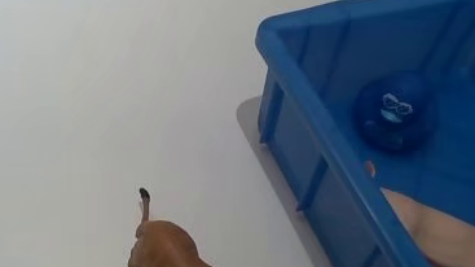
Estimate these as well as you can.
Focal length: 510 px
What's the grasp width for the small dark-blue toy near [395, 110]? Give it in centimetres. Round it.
4 centimetres
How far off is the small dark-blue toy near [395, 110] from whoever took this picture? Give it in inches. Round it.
11 inches
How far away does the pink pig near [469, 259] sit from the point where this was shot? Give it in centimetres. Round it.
23 centimetres
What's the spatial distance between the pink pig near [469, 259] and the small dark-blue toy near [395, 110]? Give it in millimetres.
83 millimetres
